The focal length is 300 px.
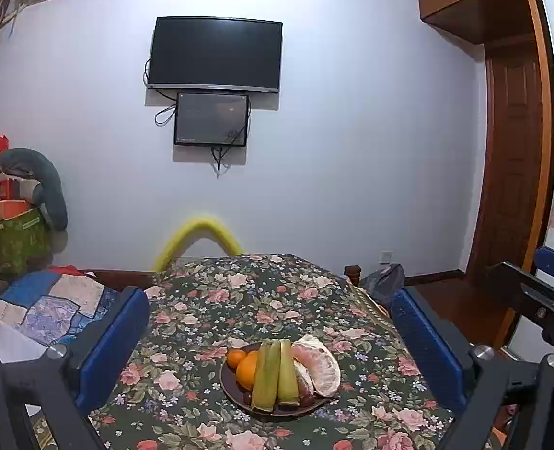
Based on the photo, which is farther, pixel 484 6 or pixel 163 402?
pixel 484 6

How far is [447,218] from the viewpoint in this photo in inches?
81.22

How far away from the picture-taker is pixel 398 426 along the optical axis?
13.62 inches

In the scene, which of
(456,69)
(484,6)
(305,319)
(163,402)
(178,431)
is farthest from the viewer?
(456,69)

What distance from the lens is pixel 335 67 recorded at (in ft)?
5.19

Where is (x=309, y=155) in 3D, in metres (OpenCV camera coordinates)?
(0.191, -0.410, 1.695)

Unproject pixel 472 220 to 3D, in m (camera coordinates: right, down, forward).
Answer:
(1.636, -0.013, 2.075)

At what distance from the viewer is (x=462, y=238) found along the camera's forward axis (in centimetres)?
216.6

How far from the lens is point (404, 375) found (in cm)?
47.8

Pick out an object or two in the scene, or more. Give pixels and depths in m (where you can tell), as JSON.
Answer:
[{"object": "yellow foam tube", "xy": [199, 232], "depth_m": 1.671}, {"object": "green basket", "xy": [15, 241]}, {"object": "dark plate", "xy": [277, 412], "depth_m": 0.381}, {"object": "peeled pomelo", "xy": [319, 363], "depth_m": 0.438}, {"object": "patchwork quilt", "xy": [46, 304], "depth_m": 0.764}]

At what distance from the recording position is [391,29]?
1575 millimetres

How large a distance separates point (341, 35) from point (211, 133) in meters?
1.03

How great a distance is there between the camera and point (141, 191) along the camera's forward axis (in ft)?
5.07

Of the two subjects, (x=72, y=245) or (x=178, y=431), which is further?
(x=72, y=245)

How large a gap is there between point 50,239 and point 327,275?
5.506 feet

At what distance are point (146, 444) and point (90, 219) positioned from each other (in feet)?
5.20

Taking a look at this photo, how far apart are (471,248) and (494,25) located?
1.78 m

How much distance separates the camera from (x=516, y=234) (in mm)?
1614
